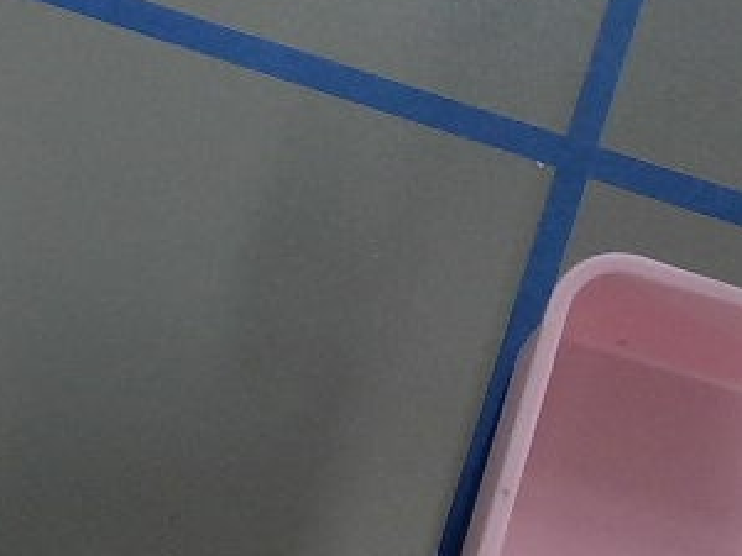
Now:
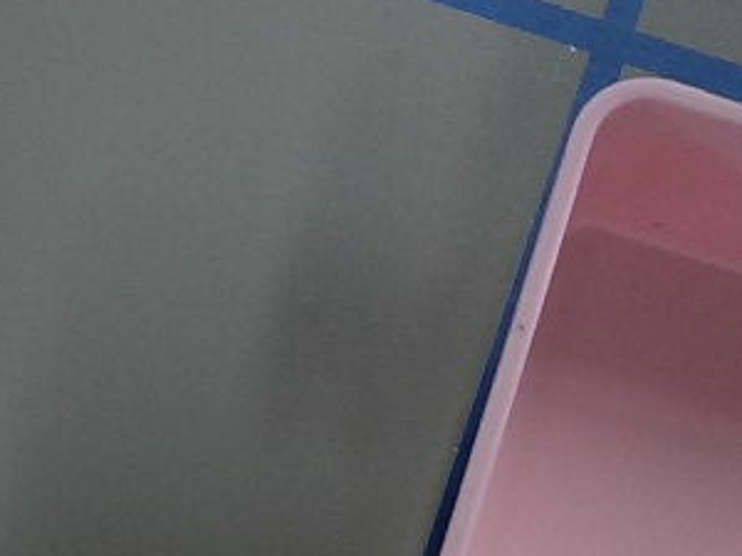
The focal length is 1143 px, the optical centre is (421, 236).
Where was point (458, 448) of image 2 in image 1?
[437, 550]
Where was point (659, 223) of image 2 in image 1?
[623, 339]
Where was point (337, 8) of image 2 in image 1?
[314, 127]
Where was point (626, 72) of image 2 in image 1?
[590, 190]
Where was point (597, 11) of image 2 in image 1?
[562, 128]
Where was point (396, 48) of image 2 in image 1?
[372, 165]
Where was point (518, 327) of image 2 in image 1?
[502, 492]
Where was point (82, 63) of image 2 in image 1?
[68, 183]
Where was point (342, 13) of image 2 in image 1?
[319, 132]
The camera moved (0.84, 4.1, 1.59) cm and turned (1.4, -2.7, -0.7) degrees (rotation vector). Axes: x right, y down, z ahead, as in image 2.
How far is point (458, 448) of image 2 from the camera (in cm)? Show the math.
Same point in image 1: (437, 550)
Lens distortion: small
Corrected for the turn = (437, 550) rotated by (-1.4, 2.7, 0.7) degrees = (487, 581)
Disparity in y = 581 - 448 = 133 px
Pixels from centre = 581 - 236 = 345 px
Depth = (focal length × move down - pixels from centre × move ahead) / disparity = (1143 × 4.1 - 345 × 1.59) / 133 = (4686.3 - 548.55) / 133 = 4137.75 / 133 = 31.1 cm
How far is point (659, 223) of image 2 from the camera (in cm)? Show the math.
Same point in image 1: (623, 339)
Lens distortion: small
Corrected for the turn = (623, 339) rotated by (-1.4, 2.7, 0.7) degrees = (678, 371)
Disparity in y = 371 - 223 = 148 px
Pixels from centre = 371 - 236 = 135 px
Depth = (focal length × move down - pixels from centre × move ahead) / disparity = (1143 × 4.1 - 135 × 1.59) / 148 = (4686.3 - 214.65) / 148 = 4471.65 / 148 = 30.2 cm
